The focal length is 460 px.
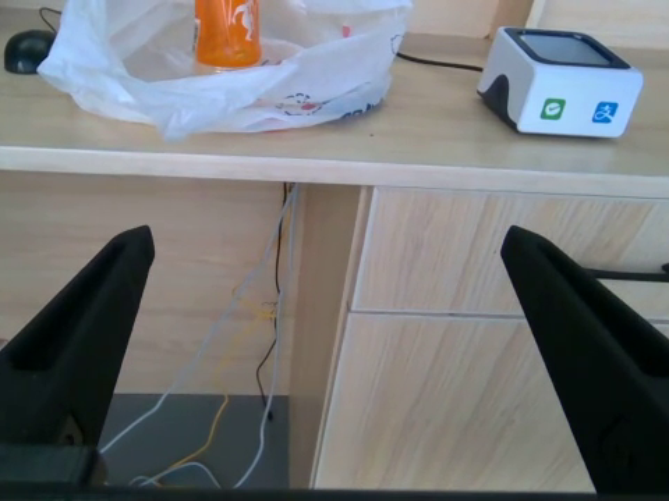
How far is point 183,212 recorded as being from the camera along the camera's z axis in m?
0.88

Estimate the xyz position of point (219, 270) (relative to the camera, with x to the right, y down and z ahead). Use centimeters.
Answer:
(-25.1, 4.6, 97.3)

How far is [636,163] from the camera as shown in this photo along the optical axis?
0.39 meters

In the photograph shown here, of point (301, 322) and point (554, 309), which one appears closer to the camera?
point (554, 309)

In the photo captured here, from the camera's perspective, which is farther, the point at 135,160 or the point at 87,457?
the point at 135,160

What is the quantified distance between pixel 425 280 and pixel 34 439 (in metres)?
0.37

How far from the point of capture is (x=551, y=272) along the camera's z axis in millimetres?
115

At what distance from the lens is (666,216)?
15.78 inches

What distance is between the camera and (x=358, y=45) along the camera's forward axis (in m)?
0.41

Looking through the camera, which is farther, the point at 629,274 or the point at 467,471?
the point at 467,471

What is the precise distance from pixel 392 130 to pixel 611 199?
0.18 metres

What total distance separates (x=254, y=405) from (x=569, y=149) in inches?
40.21

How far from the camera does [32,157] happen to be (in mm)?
305

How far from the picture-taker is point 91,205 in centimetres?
85.9

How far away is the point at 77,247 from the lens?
0.92 meters

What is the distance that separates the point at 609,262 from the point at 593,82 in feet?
0.51

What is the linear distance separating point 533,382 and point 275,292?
0.59m

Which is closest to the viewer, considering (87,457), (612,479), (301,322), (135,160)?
(87,457)

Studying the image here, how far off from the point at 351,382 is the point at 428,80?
352 mm

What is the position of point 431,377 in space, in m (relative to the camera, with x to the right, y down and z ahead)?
(0.104, 0.140, 0.504)

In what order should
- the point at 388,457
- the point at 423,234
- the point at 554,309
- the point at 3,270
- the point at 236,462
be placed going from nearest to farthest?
the point at 554,309 → the point at 423,234 → the point at 388,457 → the point at 3,270 → the point at 236,462

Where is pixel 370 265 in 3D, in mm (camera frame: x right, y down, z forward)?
(30, 14, 400)

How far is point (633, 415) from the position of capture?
0.276ft
